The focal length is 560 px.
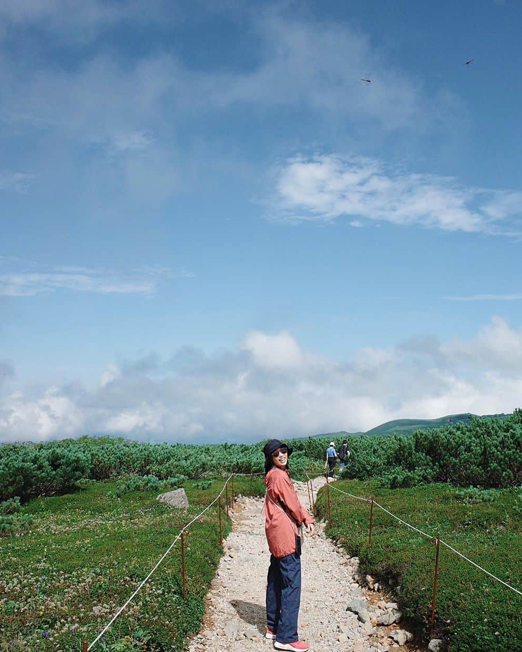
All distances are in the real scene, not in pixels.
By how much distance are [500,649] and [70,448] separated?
26.1m

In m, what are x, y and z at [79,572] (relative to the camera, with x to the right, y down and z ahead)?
(-3.71, 5.06, 11.35)

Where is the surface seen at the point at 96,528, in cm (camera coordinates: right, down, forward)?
(-492, 605, 1654)

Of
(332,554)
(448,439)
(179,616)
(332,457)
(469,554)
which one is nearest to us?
(179,616)

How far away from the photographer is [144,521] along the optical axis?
55.7 feet

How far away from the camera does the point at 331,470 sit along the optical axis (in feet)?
118

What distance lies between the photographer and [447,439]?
24.5 meters

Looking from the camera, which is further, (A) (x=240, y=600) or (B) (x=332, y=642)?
(A) (x=240, y=600)

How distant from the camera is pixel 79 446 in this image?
117 ft

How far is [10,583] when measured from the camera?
10.9m

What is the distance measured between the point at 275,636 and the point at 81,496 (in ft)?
50.2

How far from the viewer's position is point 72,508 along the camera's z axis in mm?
20932

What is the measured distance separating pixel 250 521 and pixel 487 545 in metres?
10.7

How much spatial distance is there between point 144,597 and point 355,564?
6434 millimetres

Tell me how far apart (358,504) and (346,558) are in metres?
4.92

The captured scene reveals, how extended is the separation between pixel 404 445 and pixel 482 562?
54.1 feet

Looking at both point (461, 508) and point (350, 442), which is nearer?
point (461, 508)

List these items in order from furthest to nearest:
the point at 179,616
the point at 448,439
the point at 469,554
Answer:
the point at 448,439
the point at 469,554
the point at 179,616

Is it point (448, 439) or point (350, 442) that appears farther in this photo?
point (350, 442)

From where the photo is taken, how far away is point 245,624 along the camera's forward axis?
35.2ft

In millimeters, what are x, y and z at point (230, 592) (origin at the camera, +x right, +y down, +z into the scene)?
(-694, 6113, 12683)

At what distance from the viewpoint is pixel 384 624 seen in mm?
10679

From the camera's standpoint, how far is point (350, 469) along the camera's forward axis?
3083 centimetres
